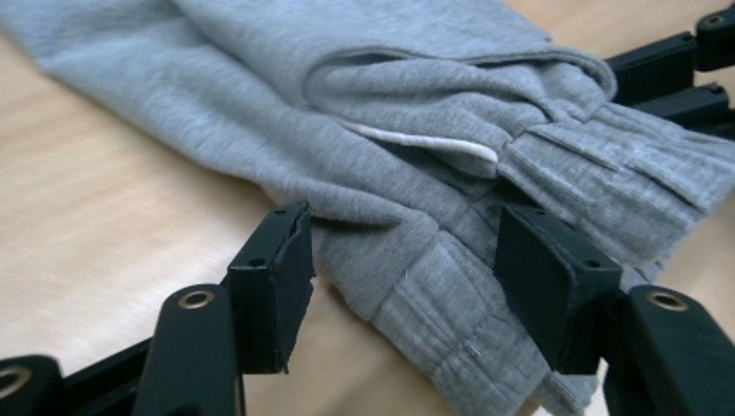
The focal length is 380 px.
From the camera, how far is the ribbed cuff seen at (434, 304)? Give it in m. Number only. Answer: 0.091
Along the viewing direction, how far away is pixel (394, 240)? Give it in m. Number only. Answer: 0.099
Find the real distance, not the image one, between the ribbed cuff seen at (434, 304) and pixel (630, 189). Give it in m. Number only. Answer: 0.056
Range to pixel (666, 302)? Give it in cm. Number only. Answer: 6.4
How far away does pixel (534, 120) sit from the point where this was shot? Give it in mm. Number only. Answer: 109
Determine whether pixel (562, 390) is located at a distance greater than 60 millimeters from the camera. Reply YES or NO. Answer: YES
